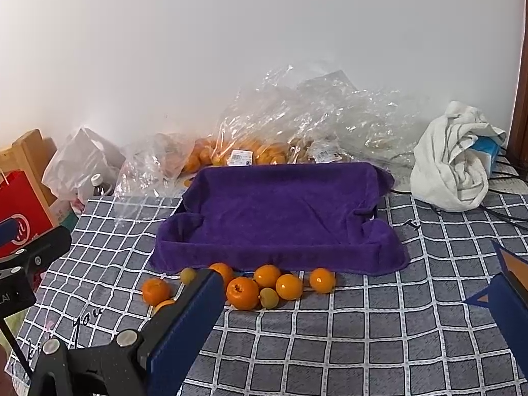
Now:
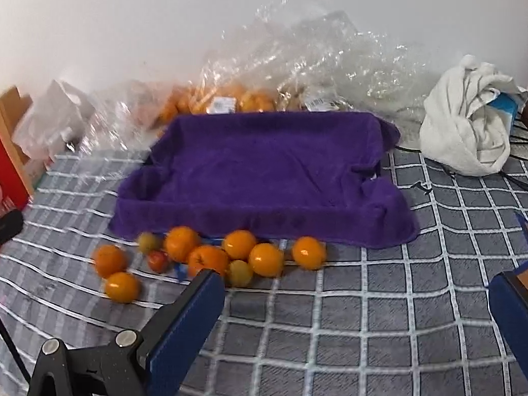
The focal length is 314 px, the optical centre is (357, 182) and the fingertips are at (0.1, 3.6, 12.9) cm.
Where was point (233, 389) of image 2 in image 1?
[266, 384]
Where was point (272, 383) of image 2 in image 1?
[297, 378]
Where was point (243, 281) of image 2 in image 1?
[272, 304]
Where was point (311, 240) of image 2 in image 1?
[323, 271]
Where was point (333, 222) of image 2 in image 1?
[340, 256]
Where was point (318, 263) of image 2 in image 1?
[330, 288]
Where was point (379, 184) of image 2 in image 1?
[376, 224]
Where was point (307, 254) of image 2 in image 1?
[321, 281]
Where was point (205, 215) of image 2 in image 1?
[236, 253]
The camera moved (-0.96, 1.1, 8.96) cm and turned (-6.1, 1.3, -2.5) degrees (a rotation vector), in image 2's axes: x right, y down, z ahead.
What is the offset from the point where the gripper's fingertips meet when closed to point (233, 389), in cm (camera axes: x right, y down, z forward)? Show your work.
Match in image 1: (266, 384)
Lens distortion: significant, but it mostly cancels in the depth
Corrected for the turn = (266, 384) rotated by (6.1, -1.3, 2.5) degrees = (256, 337)
Parallax in y = 337 - 389 = -52 px
Pixels from centre = 337 - 182 = 155 px
Depth = (focal length * move down - pixels from centre * move ahead) / parallax = (314 * 1.1 - 155 * 8.96) / (-52) = (345.4 - 1388.8) / (-52) = -1043.4 / (-52) = 20.1 cm
Right of the camera ~ -10.2 cm
Down from the camera ~ 16.9 cm
Offset = (right, down, depth) - fingertips = (-10.2, 16.9, 20.1) - (0.1, 3.6, 12.9) = (-10.3, 13.3, 7.2) cm
Between the fingers? no
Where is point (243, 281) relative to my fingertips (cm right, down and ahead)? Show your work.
Match in image 1: (272, 304)
Lens distortion: significant, but it mostly cancels in the depth
Corrected for the turn = (272, 304) rotated by (6.1, -1.3, 2.5) degrees = (263, 264)
Parallax in x = 263 - 243 = 20 px
Pixels from centre = 263 - 357 = -94 px
Depth = (focal length * move right - pixels from centre * move ahead) / parallax = (314 * (-0.96) - (-94) * 8.96) / 20 = (-301.44 - (-842.24)) / 20 = 540.8 / 20 = 27.0 cm
Right of the camera ~ -10.7 cm
Down from the camera ~ 9.3 cm
Offset = (right, down, depth) - fingertips = (-10.7, 9.3, 27.0) - (0.1, 3.6, 12.9) = (-10.8, 5.7, 14.1) cm
Between the fingers? no
